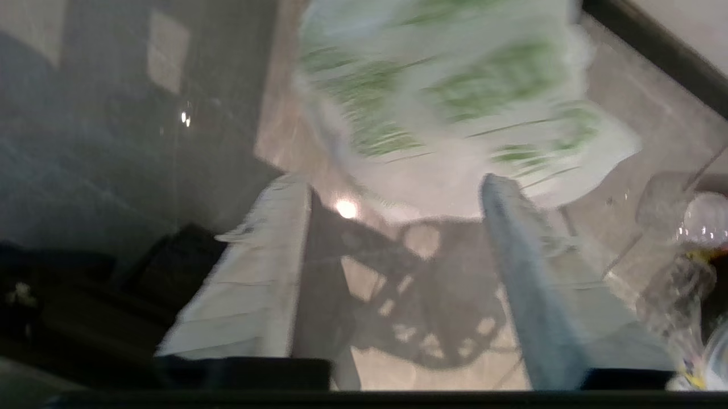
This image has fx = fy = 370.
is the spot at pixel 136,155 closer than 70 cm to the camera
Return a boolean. True
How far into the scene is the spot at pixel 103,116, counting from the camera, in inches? Around 15.8 in
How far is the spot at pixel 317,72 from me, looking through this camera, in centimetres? Around 39.3 cm
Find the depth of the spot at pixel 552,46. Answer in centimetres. Around 38.6 cm
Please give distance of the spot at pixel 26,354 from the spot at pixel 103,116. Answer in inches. Around 10.2 in
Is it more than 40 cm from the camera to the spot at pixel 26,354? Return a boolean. False
